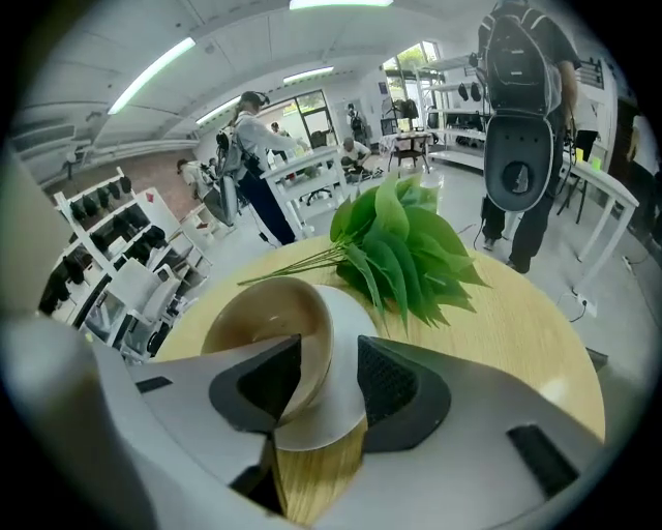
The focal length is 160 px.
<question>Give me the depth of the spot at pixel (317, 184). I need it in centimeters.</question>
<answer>115.7 cm</answer>
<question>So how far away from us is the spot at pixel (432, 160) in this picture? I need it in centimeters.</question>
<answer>244.8 cm</answer>
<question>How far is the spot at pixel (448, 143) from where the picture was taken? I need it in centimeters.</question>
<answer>235.5 cm</answer>
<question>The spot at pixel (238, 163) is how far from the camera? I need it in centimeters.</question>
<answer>102.2 cm</answer>
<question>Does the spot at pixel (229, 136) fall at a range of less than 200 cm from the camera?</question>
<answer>yes</answer>
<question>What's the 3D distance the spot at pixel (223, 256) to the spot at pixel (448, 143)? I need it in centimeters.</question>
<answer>477.8 cm</answer>
